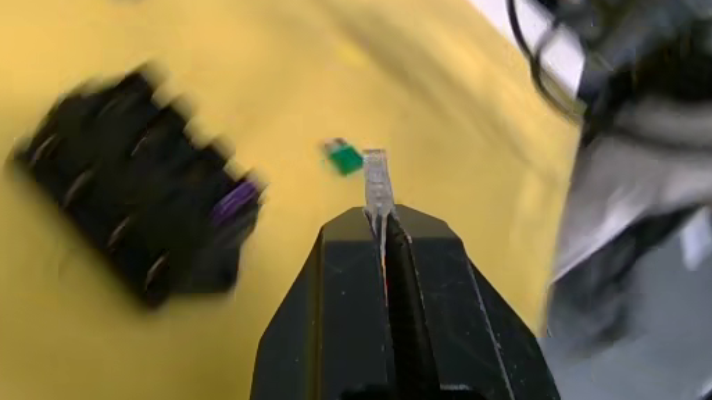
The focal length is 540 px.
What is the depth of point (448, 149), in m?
0.315
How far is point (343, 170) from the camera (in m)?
0.248
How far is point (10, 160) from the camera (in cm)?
16.3
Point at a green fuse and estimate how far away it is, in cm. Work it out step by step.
Pixel: (342, 153)
Opposite edges: (333, 141), (355, 170)
Apparent size = sqrt((355 - 333)^2 + (170 - 141)^2) = 36 px
Physical size ≈ 1.7 cm
Depth = focal length * physical size / apparent size = 540 * 1.7 / 36 = 25.5 cm
